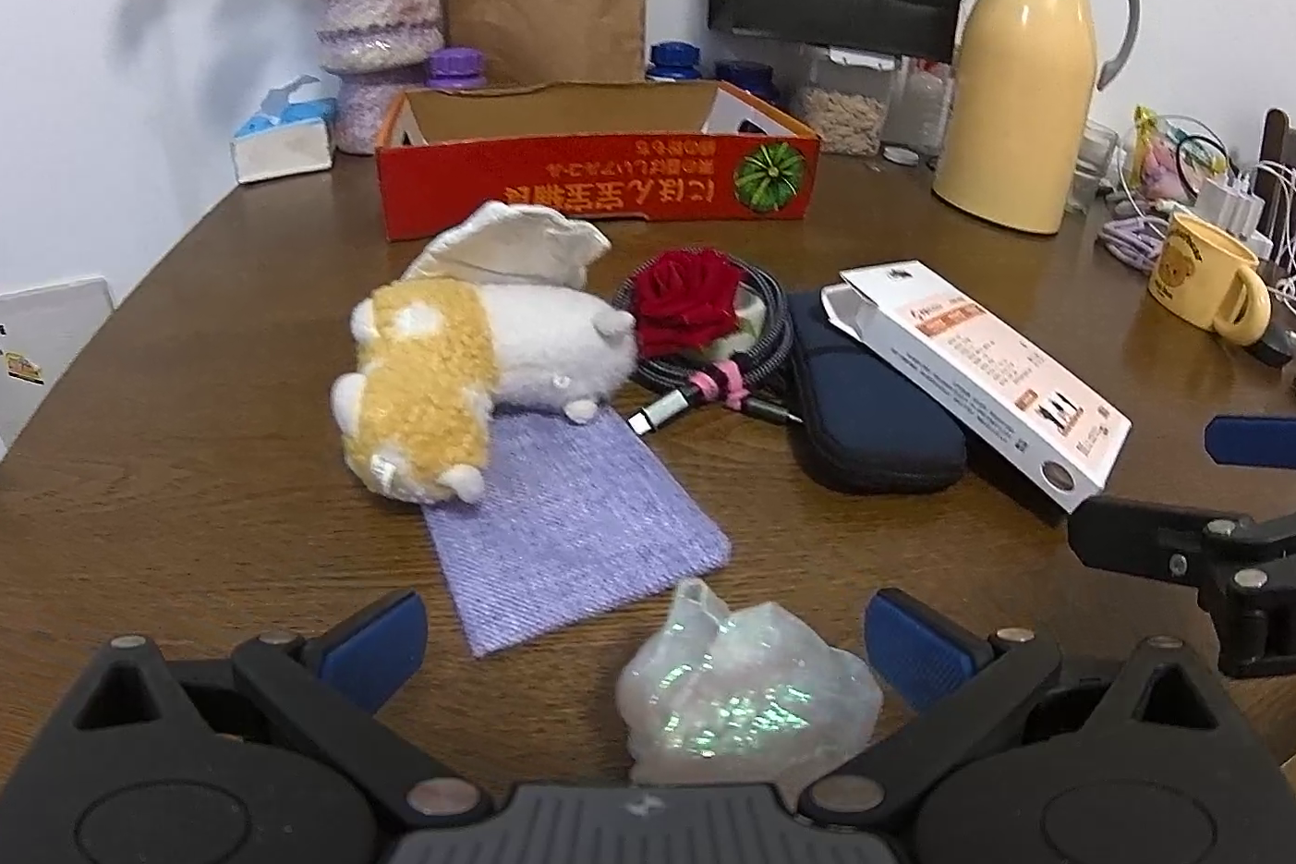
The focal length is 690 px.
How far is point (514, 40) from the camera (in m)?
0.617
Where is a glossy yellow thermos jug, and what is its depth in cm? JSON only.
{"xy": [1029, 53], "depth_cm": 47.0}
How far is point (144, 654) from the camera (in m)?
0.074
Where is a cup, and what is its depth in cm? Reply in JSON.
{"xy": [1204, 277], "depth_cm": 42.9}
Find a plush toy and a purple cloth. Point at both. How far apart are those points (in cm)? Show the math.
Plush toy: at (449, 345), depth ≈ 25.0 cm
Purple cloth: at (583, 524), depth ≈ 24.7 cm
Difference in the image plane ≈ 8.3 cm
Depth difference = 25.0 - 24.7 = 0.3 cm
Distance = √(difference in the image plane² + depth difference²) = √(8.3² + 0.3²) = 8.3 cm
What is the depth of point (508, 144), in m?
0.427
